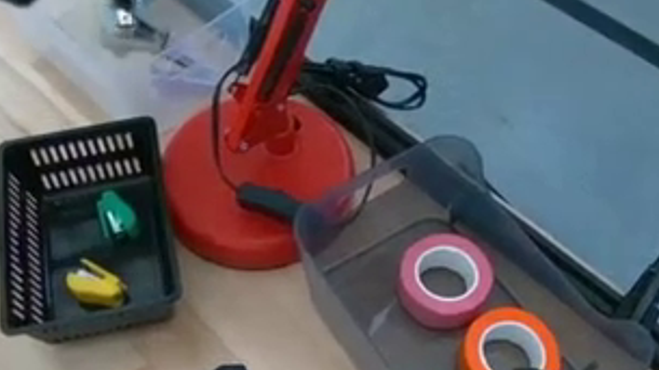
What's the minimum gripper opening that fits around the pink roll at (444, 249) (centimetres)?
6.3cm
